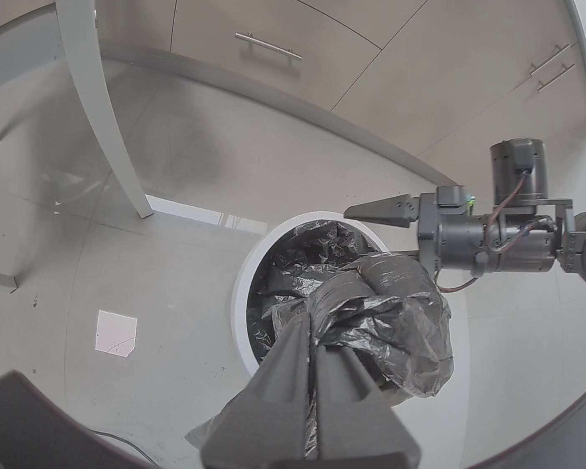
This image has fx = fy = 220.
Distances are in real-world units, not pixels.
<question>Checking: how far is pixel column 470, row 127 from pixel column 270, row 35? Spell it out.</question>
<answer>sixty-five centimetres</answer>
<question>camera to pixel column 470, row 127 longer than camera to pixel column 350, row 41?</question>
<answer>yep</answer>
<question>What distance separates pixel column 270, row 35 from the camera? Spell it out.</question>
<answer>thirty-four centimetres</answer>
<question>Pick the nearer of pixel column 296, row 151 and pixel column 164, row 127.</question>
<answer>pixel column 164, row 127</answer>
<question>How much distance separates the camera from pixel column 500, row 281? Spell it out.</question>
<answer>sixty-five centimetres</answer>
<question>How far away from the viewer does pixel column 382, row 57 sit? Spell it out.</question>
<answer>thirty-six centimetres</answer>
